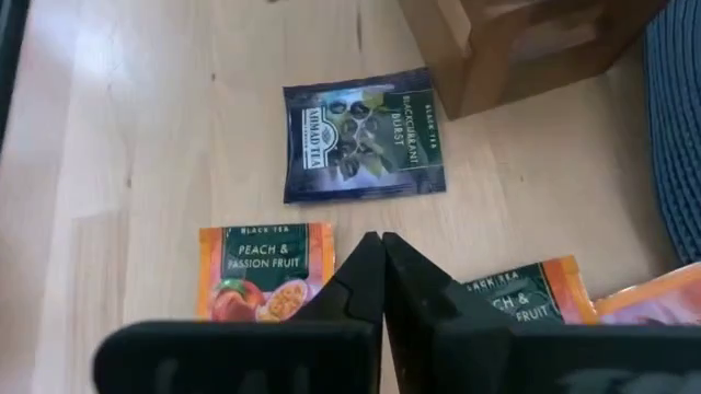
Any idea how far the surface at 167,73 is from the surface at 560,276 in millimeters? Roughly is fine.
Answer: 234 millimetres.
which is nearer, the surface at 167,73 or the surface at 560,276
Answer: The surface at 560,276.
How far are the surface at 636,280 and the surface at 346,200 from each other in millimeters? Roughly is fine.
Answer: 126 millimetres.
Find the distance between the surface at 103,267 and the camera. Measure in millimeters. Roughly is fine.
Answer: 180 millimetres.
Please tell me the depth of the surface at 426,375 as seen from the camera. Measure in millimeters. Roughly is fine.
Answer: 65 millimetres.
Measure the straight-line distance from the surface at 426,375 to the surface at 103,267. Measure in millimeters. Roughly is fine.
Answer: 182 millimetres.
